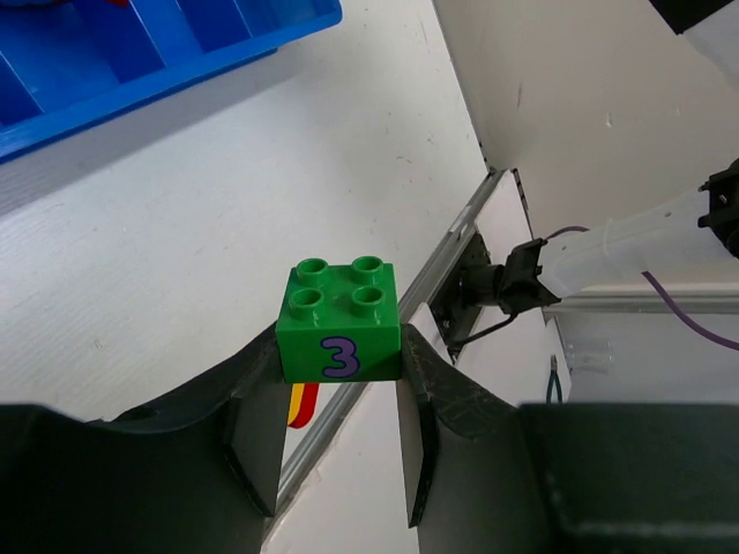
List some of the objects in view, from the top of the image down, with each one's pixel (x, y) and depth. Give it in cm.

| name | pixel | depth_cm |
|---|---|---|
| blue plastic tray | [75, 66] | 29.7 |
| red and yellow object | [304, 396] | 41.6 |
| red object | [308, 401] | 42.3 |

